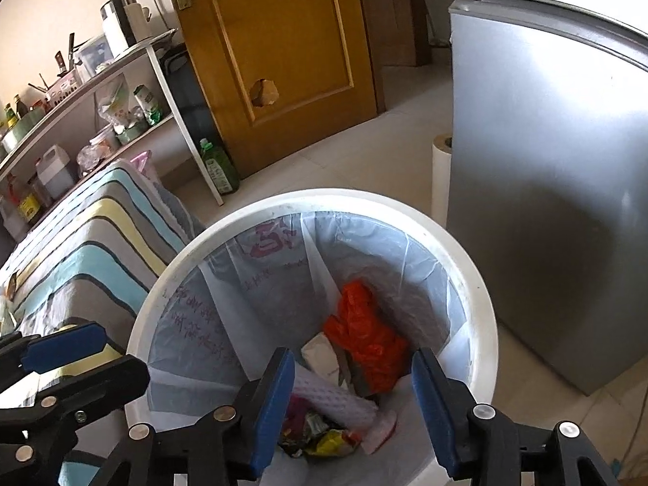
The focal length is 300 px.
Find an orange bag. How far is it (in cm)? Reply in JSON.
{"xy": [356, 330], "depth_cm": 27.5}
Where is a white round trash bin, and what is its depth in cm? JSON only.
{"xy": [256, 284], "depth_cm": 26.7}
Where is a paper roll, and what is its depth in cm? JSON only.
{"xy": [440, 161], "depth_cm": 66.9}
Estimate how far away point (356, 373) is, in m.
0.308
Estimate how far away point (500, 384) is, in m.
0.539
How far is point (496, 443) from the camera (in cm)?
6.1
